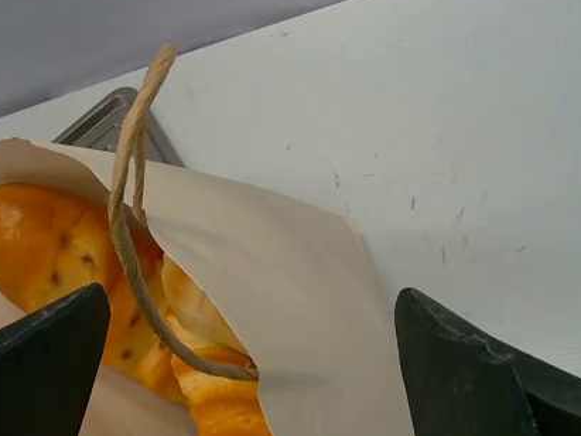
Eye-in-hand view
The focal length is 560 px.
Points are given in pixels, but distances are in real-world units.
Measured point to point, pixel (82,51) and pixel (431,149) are 457 millimeters apart.
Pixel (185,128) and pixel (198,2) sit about 144 millimeters from each other.
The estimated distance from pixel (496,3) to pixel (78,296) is 569 millimeters.
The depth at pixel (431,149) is 537 millimeters.
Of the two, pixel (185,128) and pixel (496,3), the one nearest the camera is pixel (496,3).
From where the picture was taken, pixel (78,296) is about 128 millimeters away.
